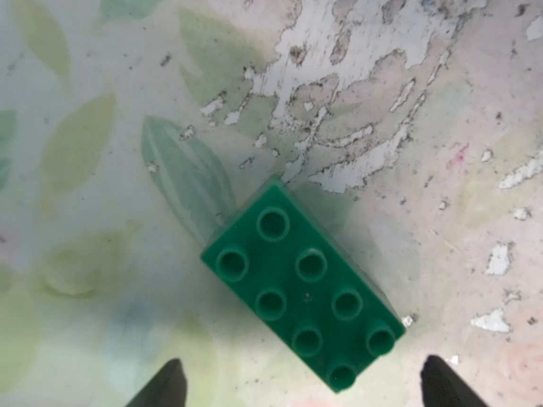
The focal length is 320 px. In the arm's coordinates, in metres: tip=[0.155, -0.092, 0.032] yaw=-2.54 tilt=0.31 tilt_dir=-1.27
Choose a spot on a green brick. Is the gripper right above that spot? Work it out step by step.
Green brick: at (302, 296)
Where the gripper would land: (303, 361)
Error right in the picture ≈ -0.001 m
Error up in the picture ≈ 0.019 m
Picture right, in the arm's axes = (cos(yaw), sin(yaw)) = (cos(-2.54), sin(-2.54)) = (-0.824, -0.566)
Picture up, in the arm's axes = (-sin(yaw), cos(yaw)) = (0.566, -0.824)
Move = error right · picture right + error up · picture up = -0.001 · (-0.824, -0.566) + 0.019 · (0.566, -0.824) = (0.012, -0.015) m
Target = tip + move = (0.155, -0.092) + (0.012, -0.015) = (0.167, -0.107) m
Distance to move = √(0.012² + (-0.015)²) = 0.019 m
Lined up (within 0.02 m)? 0.019 < 0.02, so yes
